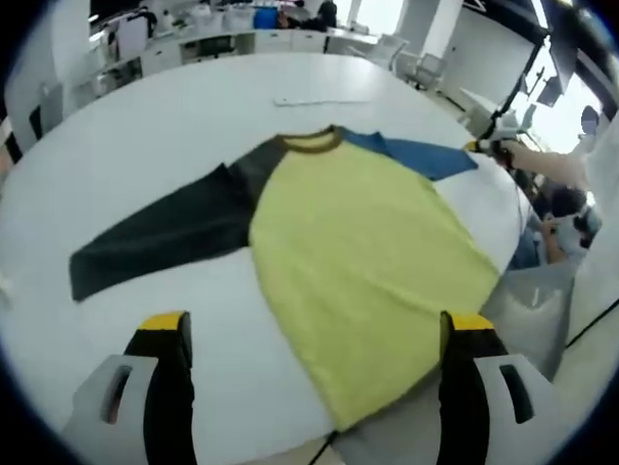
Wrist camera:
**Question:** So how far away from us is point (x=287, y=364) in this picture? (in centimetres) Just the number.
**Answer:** 19.3

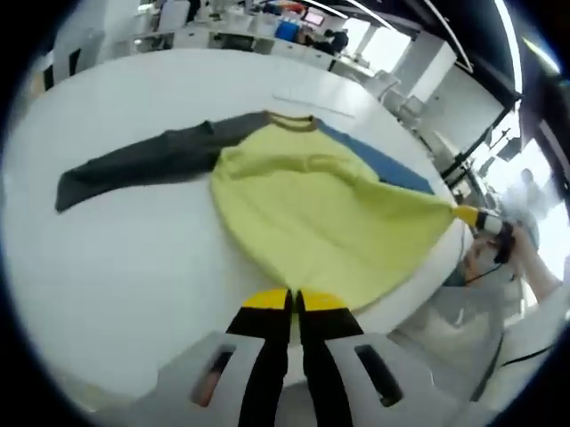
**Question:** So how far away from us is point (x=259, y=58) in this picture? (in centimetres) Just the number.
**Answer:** 68.2

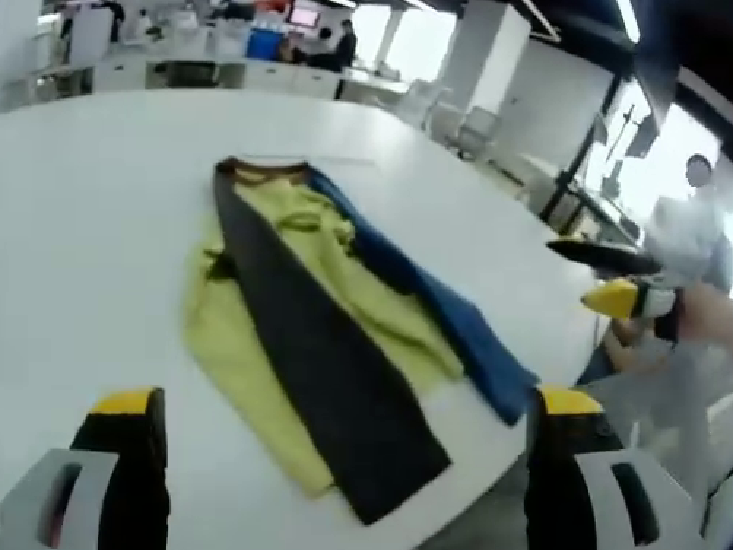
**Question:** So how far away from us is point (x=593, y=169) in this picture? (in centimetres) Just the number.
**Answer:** 81.9

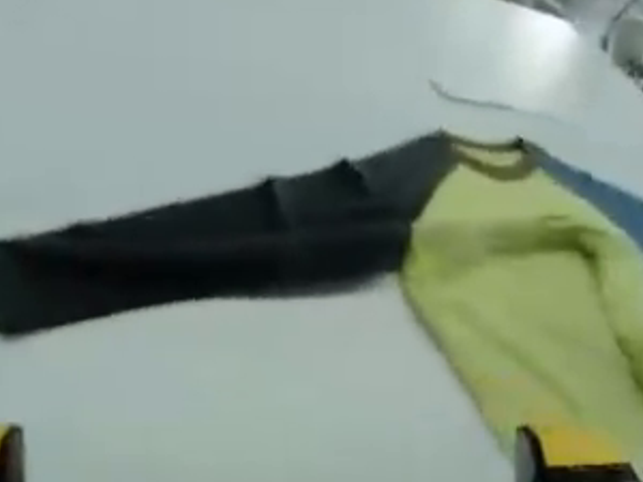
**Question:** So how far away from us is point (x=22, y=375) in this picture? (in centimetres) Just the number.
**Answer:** 22.6

